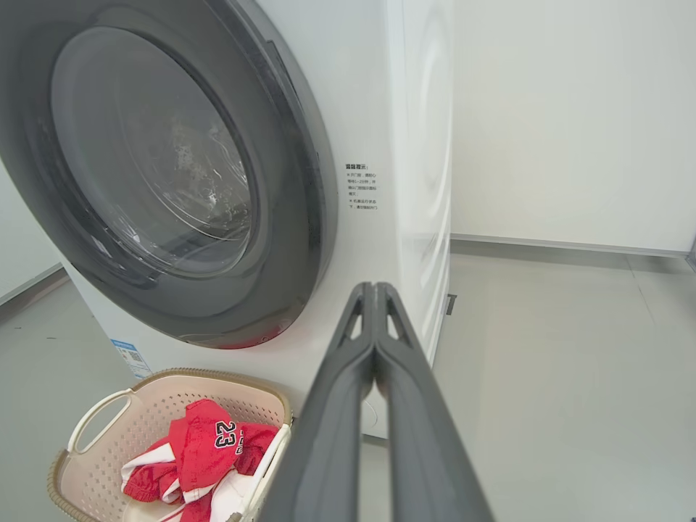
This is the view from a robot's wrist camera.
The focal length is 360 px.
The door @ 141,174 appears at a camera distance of 506 millimetres.
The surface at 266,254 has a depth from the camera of 386 millimetres.
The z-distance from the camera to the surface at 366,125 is 313 millimetres.
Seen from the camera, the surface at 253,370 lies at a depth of 566 millimetres.
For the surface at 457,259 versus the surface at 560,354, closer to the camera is the surface at 560,354.
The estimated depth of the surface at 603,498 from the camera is 462 millimetres.
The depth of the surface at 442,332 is 806 millimetres.
